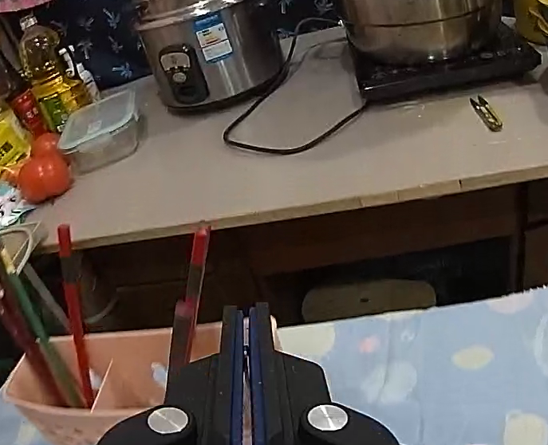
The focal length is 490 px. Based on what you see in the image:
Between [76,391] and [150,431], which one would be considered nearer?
[150,431]

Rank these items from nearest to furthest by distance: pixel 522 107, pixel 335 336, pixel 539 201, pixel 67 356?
pixel 67 356 → pixel 335 336 → pixel 522 107 → pixel 539 201

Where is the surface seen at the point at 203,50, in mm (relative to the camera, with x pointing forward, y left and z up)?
(773, 114, 282)

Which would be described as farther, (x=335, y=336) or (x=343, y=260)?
(x=343, y=260)

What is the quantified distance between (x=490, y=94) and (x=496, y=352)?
1.409ft

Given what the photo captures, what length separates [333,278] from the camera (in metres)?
1.101

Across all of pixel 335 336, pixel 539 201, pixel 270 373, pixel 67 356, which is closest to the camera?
pixel 270 373

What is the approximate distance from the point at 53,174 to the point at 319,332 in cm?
53.4

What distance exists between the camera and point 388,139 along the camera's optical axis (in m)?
0.625

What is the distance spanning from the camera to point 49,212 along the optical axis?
741mm

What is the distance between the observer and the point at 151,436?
73mm

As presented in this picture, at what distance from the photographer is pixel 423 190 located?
1.752 ft

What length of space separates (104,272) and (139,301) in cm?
8.6

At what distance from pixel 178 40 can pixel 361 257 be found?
1.497 feet

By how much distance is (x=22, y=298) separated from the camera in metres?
0.315

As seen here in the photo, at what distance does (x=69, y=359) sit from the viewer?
0.326m

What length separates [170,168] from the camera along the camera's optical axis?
0.735 metres

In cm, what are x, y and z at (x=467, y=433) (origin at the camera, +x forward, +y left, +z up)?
(31.3, -14.0, -15.2)

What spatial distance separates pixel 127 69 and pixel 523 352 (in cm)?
112.0

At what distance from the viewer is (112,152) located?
79.8cm

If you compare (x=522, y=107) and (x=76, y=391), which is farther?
(x=522, y=107)

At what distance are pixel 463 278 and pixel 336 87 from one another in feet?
1.695

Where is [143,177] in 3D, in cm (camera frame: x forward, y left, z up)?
(73.9, 20.0, 6.8)
